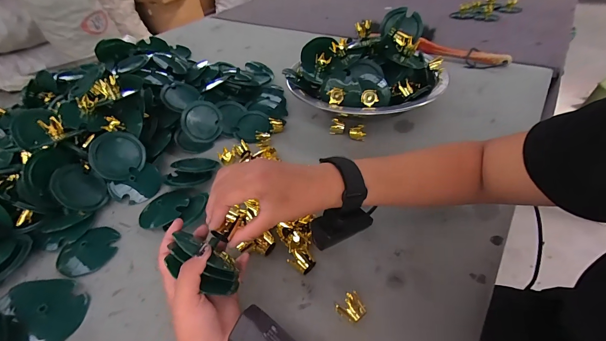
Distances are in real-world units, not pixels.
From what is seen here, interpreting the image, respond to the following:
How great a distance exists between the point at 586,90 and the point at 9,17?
3.375 metres

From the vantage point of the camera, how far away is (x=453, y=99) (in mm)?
640

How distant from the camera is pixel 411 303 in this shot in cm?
33.2

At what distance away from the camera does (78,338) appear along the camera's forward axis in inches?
12.76

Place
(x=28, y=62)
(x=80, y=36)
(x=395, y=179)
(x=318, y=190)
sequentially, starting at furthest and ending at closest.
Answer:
(x=28, y=62)
(x=80, y=36)
(x=395, y=179)
(x=318, y=190)

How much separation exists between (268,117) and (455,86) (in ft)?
1.370

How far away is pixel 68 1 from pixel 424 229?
7.283 ft

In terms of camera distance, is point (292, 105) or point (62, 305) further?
point (292, 105)

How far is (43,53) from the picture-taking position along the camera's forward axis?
1.950m

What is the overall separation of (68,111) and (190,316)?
0.411 meters

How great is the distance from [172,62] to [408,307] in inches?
26.55

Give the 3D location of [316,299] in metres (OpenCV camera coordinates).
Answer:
(0.016, 0.145, 0.345)

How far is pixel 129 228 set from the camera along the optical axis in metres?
0.436

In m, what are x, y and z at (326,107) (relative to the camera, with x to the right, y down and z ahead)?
(0.041, -0.111, 0.540)

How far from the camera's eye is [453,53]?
748 mm

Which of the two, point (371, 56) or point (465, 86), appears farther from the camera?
point (465, 86)

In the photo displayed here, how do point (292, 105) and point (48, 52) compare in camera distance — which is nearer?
point (292, 105)

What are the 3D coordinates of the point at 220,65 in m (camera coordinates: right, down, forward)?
(-0.199, -0.254, 0.739)

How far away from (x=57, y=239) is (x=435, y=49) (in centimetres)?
84.7

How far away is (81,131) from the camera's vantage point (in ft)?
1.532

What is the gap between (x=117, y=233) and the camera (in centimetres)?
43.2

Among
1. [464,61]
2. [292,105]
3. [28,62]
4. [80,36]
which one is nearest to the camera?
[292,105]

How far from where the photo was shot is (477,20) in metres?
0.959
